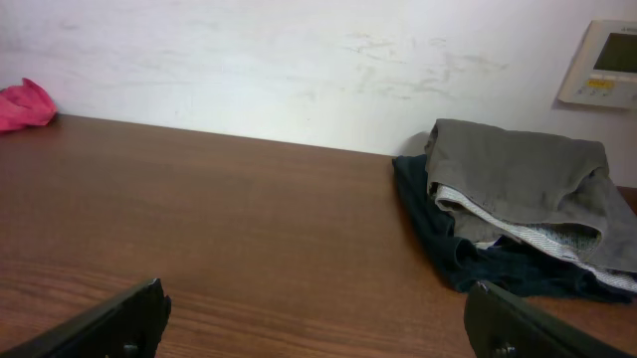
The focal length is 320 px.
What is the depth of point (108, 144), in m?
0.561
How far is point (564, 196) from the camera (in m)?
0.373
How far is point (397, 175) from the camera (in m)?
0.521
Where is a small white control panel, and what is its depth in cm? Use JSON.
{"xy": [606, 64], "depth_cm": 48.8}
